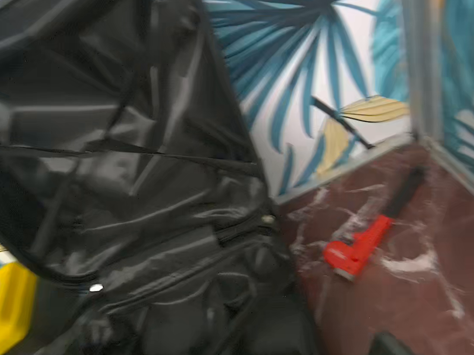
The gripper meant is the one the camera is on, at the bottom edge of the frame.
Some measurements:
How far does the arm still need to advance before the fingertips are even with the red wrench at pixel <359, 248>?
0.293 m.

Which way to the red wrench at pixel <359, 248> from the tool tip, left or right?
Right.

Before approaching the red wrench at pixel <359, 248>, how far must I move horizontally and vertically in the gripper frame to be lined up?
Right 0.204 m, then down 0.196 m.

